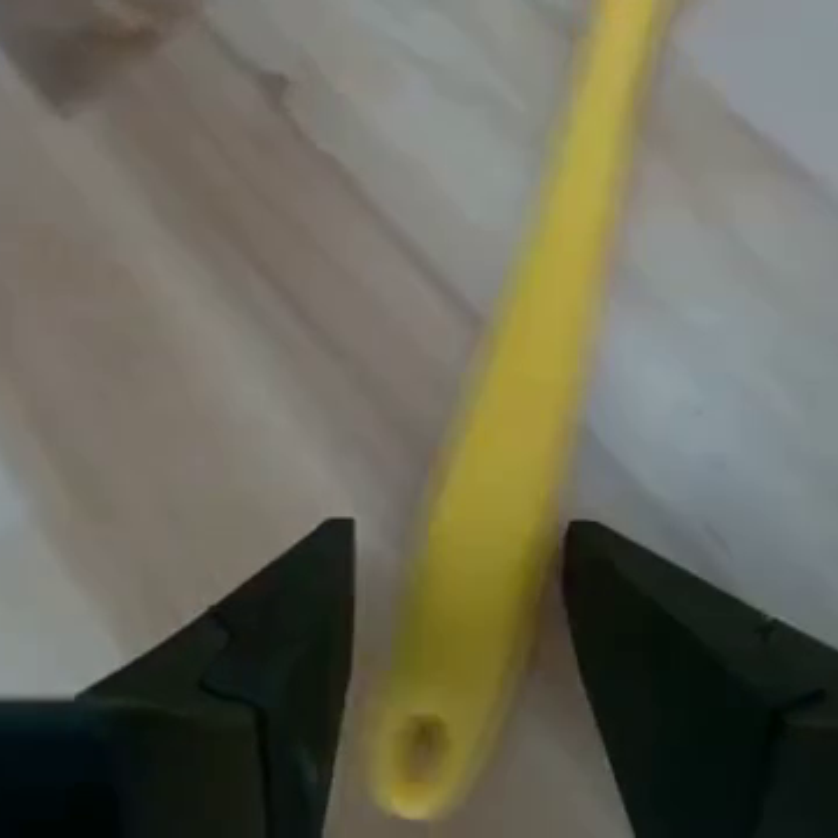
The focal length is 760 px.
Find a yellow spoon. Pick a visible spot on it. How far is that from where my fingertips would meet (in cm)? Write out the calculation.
Where the fingertips would meet: pixel (467, 552), depth ~ 10.9 cm
Yellow spoon: pixel (480, 566), depth ~ 10.6 cm
Forward = object depth - fingertip depth = 10.6 - 10.9 = -0.3 cm
Right of the fingertips ~ 0.1 cm
Down from the fingertips ~ 0.2 cm
Total distance = sqrt(forward**2 + right**2 + down**2) = sqrt((-0.3)**2 + 0.1**2 + 0.2**2) = 0.4 cm
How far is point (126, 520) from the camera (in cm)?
12.1
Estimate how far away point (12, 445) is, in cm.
12.7
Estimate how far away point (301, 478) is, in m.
0.12
